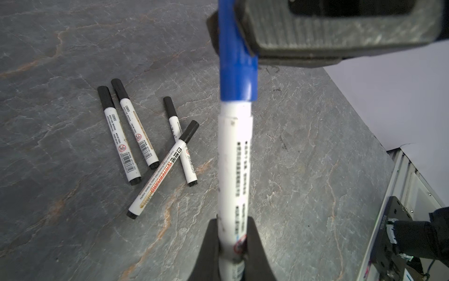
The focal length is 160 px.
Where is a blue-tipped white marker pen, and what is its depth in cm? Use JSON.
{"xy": [237, 63], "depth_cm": 5.1}
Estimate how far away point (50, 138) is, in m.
0.188
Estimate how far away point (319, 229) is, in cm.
28.6
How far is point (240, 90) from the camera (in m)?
0.053
